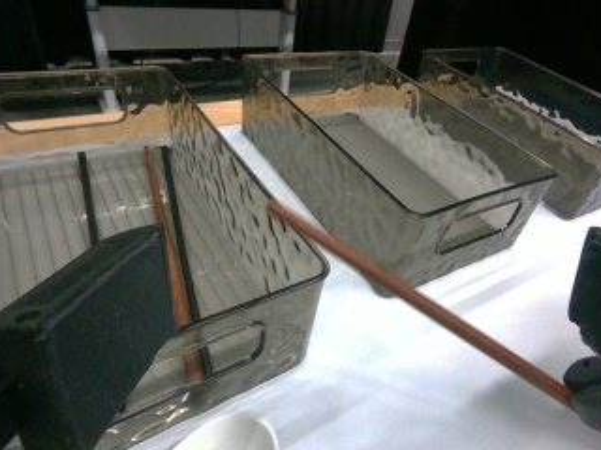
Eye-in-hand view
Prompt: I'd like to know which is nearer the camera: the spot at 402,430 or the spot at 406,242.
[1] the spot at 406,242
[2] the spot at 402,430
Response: 2

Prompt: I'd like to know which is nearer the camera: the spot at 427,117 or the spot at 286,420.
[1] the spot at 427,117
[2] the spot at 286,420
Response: 2

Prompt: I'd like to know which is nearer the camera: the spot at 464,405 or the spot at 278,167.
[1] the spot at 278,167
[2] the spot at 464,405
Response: 2

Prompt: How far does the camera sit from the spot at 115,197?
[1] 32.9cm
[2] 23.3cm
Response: 1

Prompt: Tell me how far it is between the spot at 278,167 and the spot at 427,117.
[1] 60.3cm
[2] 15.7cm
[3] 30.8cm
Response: 2

